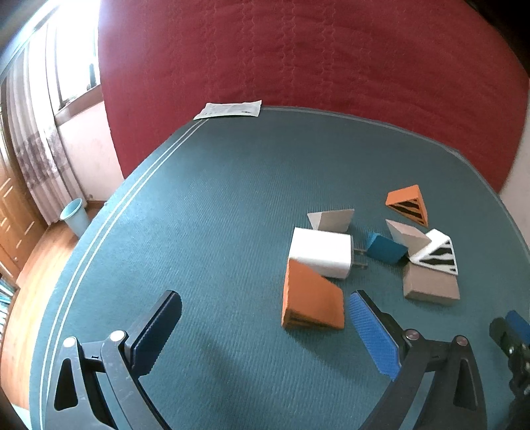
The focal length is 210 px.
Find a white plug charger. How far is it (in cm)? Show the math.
Position in the image: (319, 253)
Edge pixels: (289, 249), (352, 258)
Size in the image = sqrt((352 - 289)^2 + (258 - 249)^2) = 64 px
Physical size: about 4.6 cm
Depth = focal length * physical size / size in the image = 210 * 4.6 / 64 = 15.1 cm
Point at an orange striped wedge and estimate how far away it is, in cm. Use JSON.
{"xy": [409, 203], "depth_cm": 18.9}
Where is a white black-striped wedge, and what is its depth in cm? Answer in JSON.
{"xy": [437, 253], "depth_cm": 13.0}
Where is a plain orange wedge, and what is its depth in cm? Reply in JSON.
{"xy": [311, 297], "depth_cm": 11.8}
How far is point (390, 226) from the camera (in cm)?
15.9
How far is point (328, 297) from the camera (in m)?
0.127
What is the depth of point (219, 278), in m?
0.152
